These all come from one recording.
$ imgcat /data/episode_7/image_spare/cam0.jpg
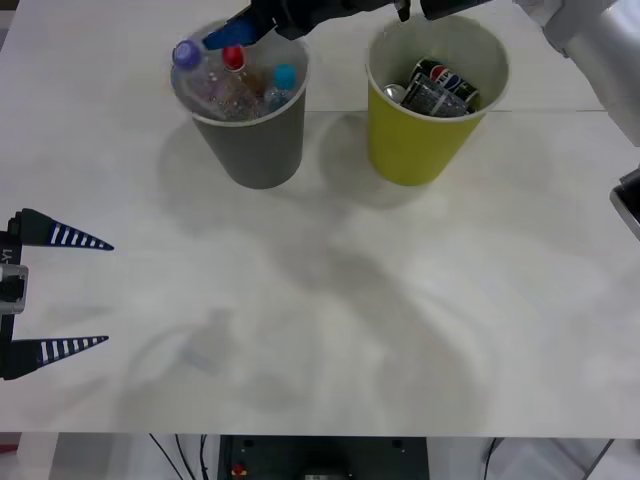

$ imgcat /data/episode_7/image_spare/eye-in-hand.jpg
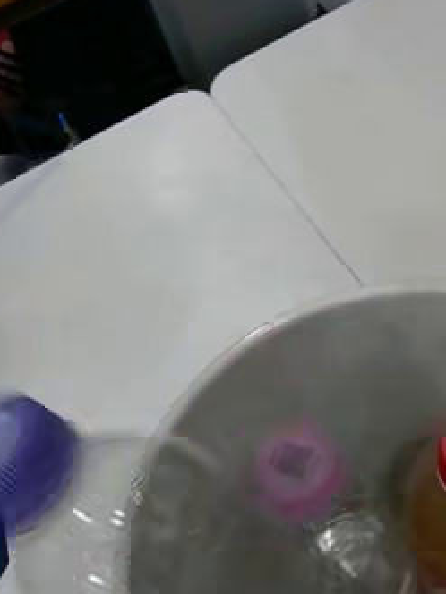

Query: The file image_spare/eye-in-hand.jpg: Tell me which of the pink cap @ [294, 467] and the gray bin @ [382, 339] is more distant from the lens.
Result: The gray bin.
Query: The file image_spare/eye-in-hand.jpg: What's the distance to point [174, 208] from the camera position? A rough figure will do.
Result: Roughly 0.69 m from the viewpoint.
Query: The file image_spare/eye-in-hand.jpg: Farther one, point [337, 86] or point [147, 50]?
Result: Point [147, 50] is more distant.
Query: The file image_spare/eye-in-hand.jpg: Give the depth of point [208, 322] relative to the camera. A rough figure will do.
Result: 0.60 m from the camera.
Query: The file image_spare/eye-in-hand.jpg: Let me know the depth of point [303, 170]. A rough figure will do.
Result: 0.67 m from the camera.
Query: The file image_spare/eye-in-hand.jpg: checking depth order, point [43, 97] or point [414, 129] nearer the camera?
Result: Going with point [414, 129].
